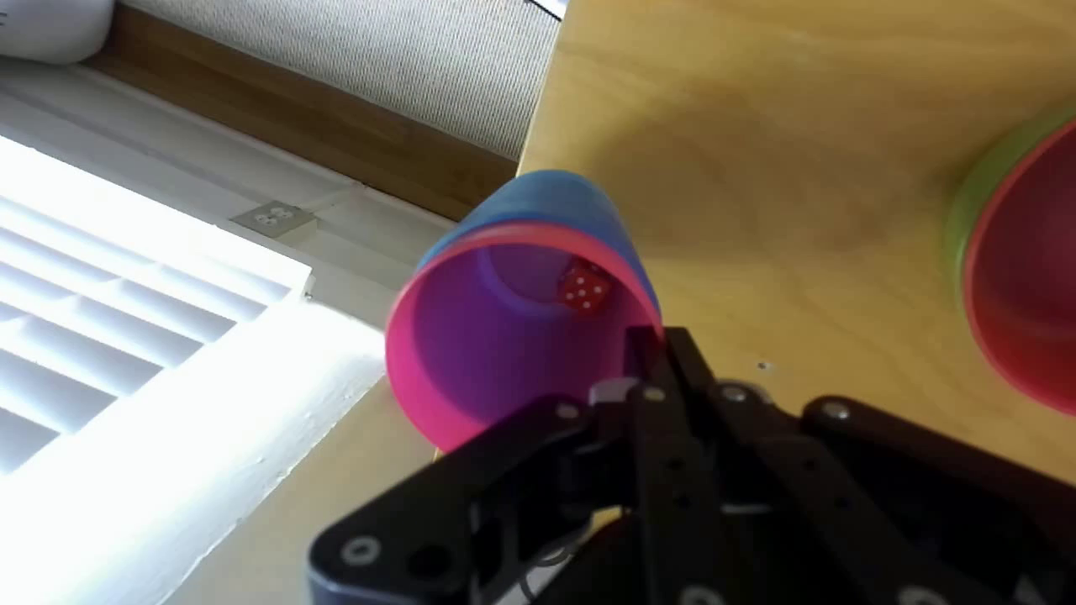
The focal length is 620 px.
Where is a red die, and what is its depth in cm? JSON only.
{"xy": [584, 282], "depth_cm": 24.0}
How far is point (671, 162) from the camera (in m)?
0.261
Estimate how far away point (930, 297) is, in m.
0.261
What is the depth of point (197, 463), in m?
0.472
